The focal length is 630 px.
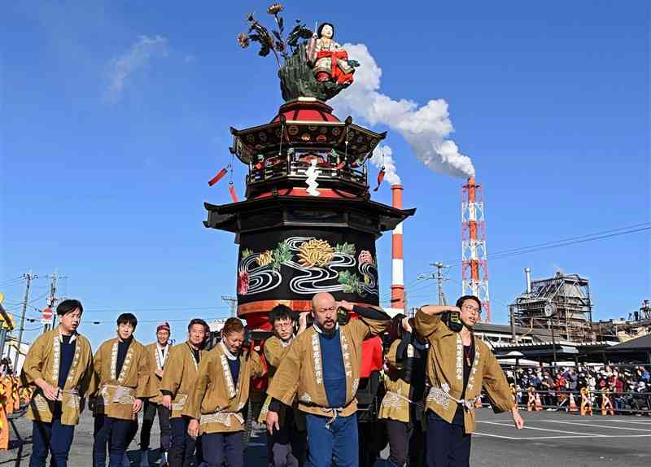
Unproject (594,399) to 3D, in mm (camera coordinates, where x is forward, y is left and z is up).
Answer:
(24656, -10514, -6506)

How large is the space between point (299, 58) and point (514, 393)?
16508 mm

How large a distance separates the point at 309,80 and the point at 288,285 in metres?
6.34

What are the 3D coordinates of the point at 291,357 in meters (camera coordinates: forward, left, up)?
(5.96, 0.32, -1.17)

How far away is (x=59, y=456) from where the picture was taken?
7055 millimetres

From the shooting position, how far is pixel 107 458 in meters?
11.4

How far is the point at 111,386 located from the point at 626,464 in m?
7.97

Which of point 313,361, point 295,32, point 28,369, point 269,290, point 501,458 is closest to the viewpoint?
point 313,361

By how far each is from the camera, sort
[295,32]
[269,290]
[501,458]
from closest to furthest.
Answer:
[501,458], [269,290], [295,32]

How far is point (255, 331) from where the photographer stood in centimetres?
1435

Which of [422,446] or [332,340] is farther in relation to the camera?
[422,446]

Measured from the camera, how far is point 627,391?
918 inches

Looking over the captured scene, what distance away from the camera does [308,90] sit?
18.4m

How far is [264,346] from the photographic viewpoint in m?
7.91

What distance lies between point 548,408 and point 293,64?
692 inches

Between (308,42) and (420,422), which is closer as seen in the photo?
(420,422)

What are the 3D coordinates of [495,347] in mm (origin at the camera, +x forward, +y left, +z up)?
(42000, -11298, -7614)

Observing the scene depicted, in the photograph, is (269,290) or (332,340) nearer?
(332,340)

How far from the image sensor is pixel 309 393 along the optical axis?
586 centimetres

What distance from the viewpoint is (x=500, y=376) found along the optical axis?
6668 millimetres

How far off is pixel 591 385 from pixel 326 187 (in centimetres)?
1495

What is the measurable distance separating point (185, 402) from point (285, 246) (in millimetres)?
8642

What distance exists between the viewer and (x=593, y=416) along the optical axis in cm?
2219
